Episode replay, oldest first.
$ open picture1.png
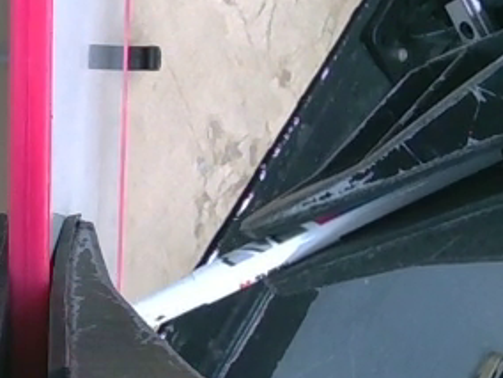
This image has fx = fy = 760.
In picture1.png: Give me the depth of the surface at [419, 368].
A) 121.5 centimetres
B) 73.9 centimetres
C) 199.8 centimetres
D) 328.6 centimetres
B) 73.9 centimetres
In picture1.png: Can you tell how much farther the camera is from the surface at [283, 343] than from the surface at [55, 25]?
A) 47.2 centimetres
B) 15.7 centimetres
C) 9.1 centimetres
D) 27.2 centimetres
A) 47.2 centimetres
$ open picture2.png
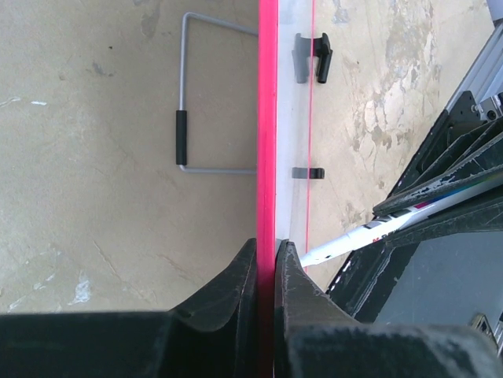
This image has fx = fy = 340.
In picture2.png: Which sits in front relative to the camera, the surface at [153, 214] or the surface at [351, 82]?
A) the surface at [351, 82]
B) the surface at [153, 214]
B) the surface at [153, 214]
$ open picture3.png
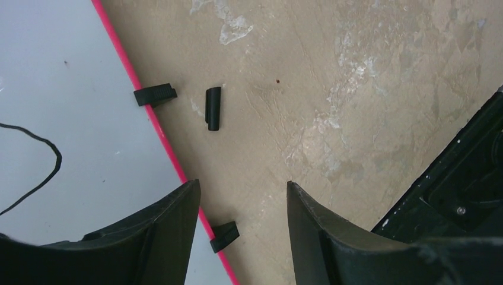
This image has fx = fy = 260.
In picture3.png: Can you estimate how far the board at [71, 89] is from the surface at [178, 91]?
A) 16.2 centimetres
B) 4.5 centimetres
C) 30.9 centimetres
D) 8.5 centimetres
D) 8.5 centimetres
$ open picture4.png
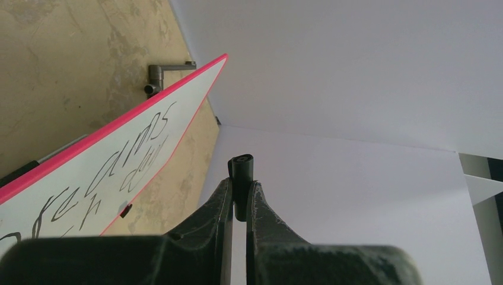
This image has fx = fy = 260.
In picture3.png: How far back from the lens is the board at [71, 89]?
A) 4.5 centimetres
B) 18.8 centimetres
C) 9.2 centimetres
B) 18.8 centimetres
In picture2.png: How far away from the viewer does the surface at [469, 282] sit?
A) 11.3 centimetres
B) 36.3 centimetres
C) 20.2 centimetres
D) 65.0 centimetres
D) 65.0 centimetres
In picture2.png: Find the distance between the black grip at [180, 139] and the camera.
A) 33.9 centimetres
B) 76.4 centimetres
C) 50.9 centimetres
A) 33.9 centimetres
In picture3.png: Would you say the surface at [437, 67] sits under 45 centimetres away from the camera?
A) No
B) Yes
B) Yes
